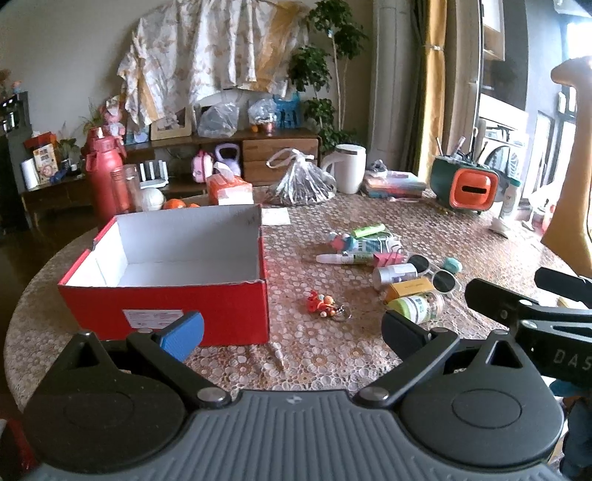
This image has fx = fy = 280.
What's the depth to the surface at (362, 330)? 36.5 cm from the camera.
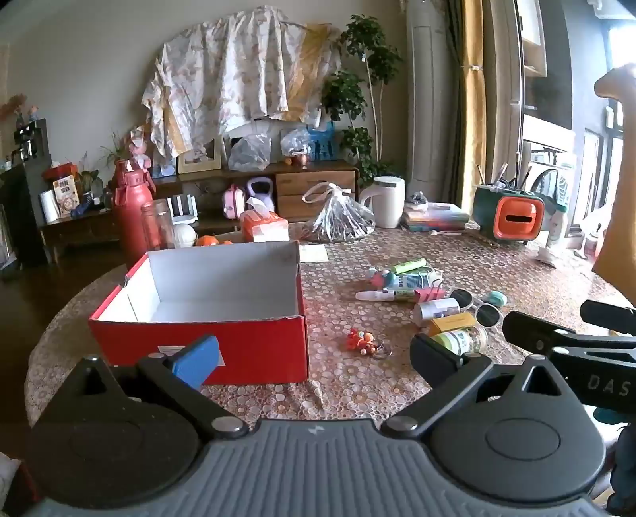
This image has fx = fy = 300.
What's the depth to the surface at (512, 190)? 70.8 cm from the camera.
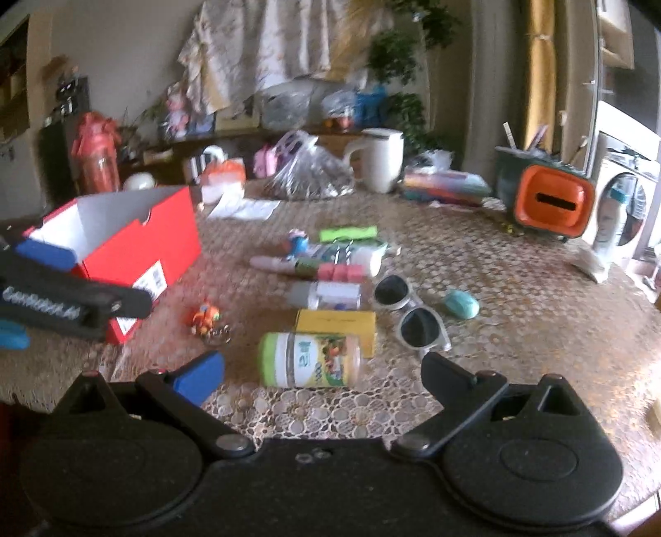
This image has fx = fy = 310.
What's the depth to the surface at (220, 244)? 46.4 cm from the camera.
